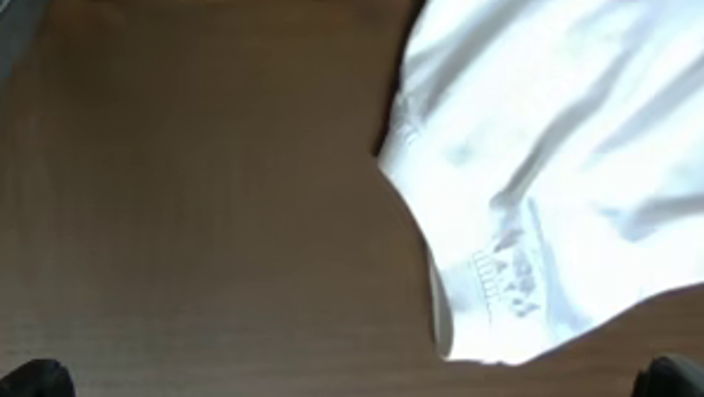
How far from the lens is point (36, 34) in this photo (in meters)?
0.280

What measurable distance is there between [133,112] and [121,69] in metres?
0.017

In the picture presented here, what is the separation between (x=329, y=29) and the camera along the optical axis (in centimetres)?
31.2

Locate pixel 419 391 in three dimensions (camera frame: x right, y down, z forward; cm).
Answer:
(2.8, 7.9, 32.6)

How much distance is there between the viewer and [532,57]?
1.041 feet

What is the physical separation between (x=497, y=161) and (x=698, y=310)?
0.132 m

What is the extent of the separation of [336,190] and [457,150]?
5.2 cm

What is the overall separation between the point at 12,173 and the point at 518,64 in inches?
7.95

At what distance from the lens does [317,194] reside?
31.2 cm

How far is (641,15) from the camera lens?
346mm

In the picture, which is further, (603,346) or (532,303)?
(603,346)

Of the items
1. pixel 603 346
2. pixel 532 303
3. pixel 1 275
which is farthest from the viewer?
pixel 603 346

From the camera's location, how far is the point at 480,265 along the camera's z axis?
0.317 m

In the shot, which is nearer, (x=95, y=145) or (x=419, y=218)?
(x=95, y=145)

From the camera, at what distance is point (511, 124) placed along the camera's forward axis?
0.321 metres

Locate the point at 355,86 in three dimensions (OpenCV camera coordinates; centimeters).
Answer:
(0.1, -4.7, 31.6)

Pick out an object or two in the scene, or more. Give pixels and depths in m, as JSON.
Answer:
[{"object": "little label", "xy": [509, 270], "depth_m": 0.320}]

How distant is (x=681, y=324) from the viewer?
1.187ft
